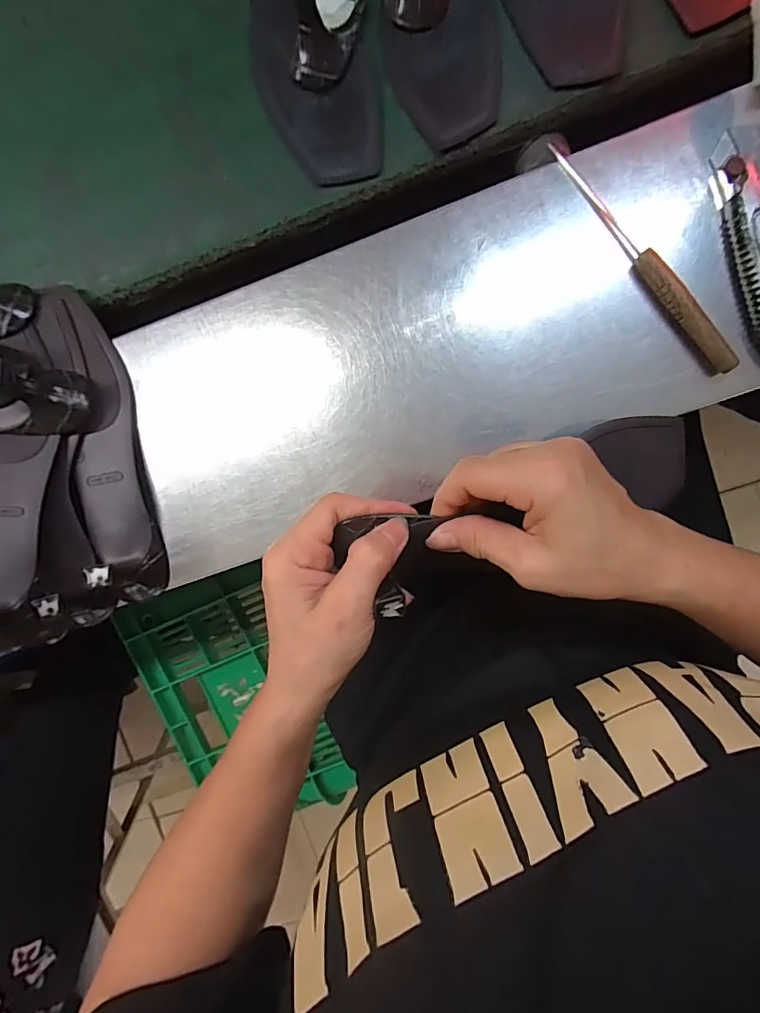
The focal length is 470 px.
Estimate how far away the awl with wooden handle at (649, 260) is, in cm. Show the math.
Endpoints: (553, 143), (726, 373)
Physical size ~ 20.0 cm
Size in pixels = sqrt((726 - 553)**2 + (373 - 143)**2) = 288 px
Distance = focal length * physical size / size in pixels = 470 * 20.0 / 288 = 32.6 cm
